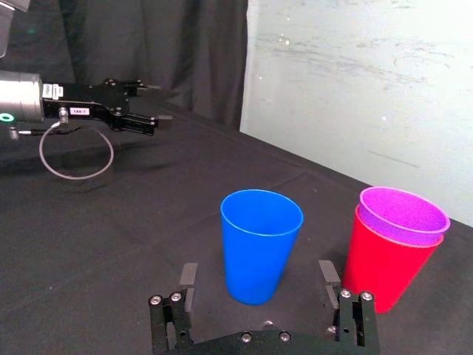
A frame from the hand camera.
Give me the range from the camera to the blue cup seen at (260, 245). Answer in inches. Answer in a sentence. Relative to the camera, the blue cup seen at (260, 245) sits at a depth of 8.1 inches.
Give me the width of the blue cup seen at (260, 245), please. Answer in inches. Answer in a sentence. The physical width of the blue cup seen at (260, 245) comes out to 2.2 inches.
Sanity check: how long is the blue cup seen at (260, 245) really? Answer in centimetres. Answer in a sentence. Judging from the image, the blue cup seen at (260, 245) is about 9.5 centimetres long.
